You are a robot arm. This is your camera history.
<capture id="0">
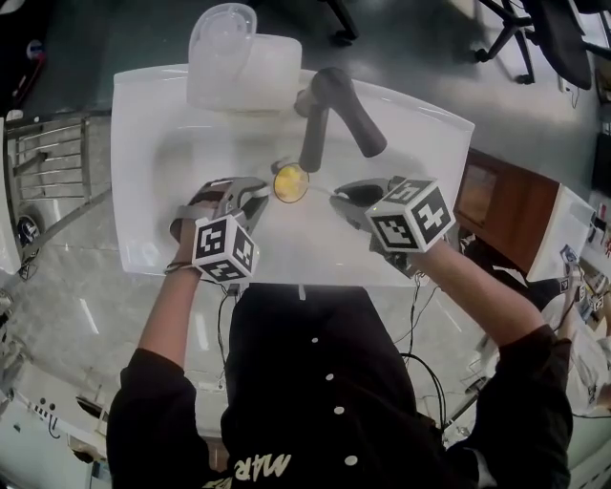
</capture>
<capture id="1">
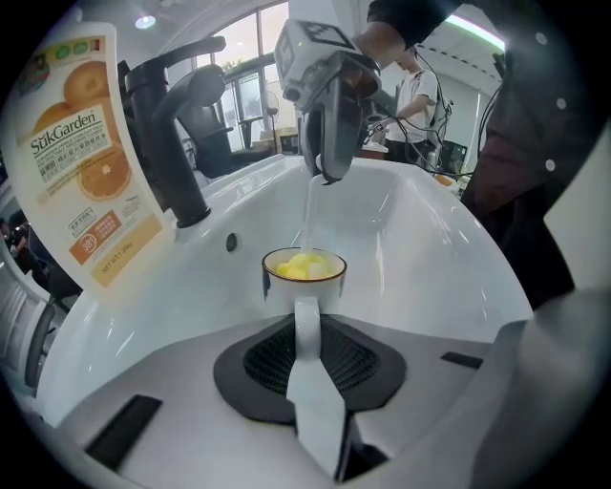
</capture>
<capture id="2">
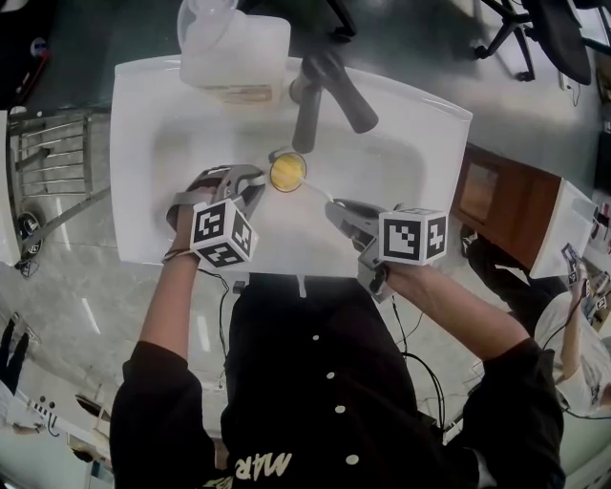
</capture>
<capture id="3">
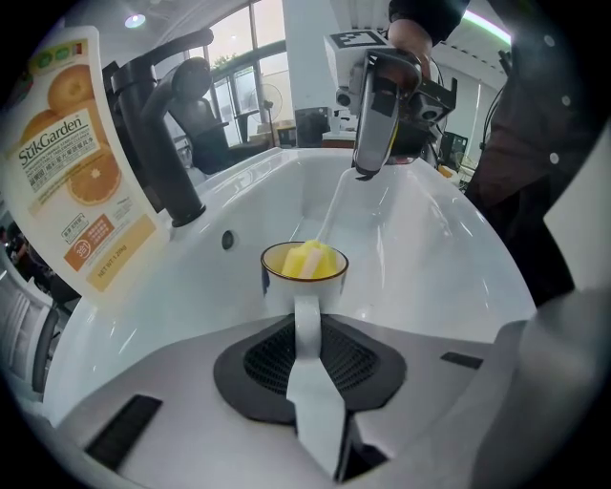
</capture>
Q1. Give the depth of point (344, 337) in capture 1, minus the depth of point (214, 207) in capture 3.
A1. -3.3 inches

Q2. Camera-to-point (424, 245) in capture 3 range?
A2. 5.8 inches

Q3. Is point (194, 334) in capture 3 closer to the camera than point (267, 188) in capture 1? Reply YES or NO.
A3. YES

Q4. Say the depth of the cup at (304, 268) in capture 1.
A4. 4.7 inches

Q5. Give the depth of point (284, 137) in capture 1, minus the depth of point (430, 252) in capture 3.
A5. 102.8 inches

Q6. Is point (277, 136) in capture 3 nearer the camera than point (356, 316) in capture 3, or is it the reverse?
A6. Point (356, 316) in capture 3

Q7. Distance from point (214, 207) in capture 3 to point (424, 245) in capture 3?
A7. 10.2 inches

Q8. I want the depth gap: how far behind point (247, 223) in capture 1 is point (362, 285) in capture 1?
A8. 1.2 inches

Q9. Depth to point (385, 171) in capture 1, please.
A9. 10.8 inches

